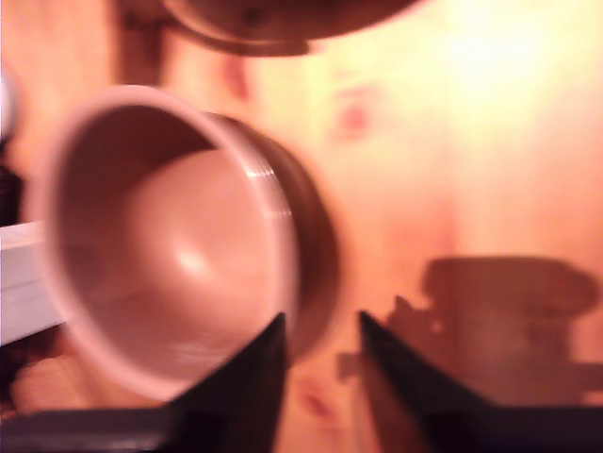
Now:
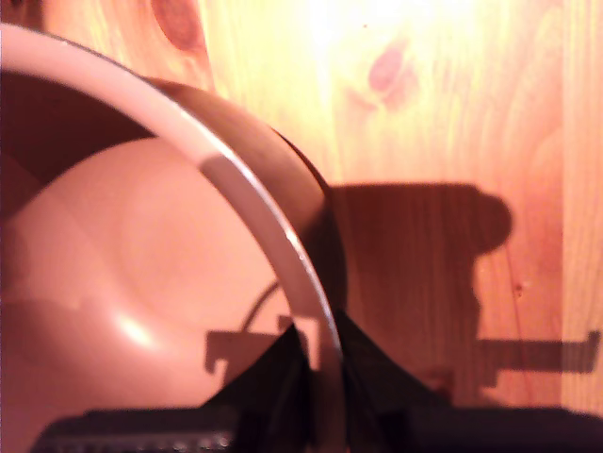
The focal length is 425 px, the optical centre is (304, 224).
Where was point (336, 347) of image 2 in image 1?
on the gripper
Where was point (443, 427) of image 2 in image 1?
on the gripper
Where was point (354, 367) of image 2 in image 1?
on the gripper
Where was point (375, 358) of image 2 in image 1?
on the gripper
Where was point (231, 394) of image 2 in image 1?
on the gripper
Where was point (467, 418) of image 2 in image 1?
on the gripper
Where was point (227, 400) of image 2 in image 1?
on the gripper
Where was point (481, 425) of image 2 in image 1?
on the gripper
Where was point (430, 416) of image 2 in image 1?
on the gripper
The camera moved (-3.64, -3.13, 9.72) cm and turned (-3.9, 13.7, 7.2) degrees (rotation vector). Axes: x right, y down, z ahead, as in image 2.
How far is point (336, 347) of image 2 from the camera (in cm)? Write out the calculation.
In image 1: it moves with the camera, so can't triangulate
Estimated depth ≈ 10.6 cm
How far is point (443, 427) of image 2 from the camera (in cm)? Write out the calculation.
In image 1: it moves with the camera, so can't triangulate
Estimated depth ≈ 5.5 cm
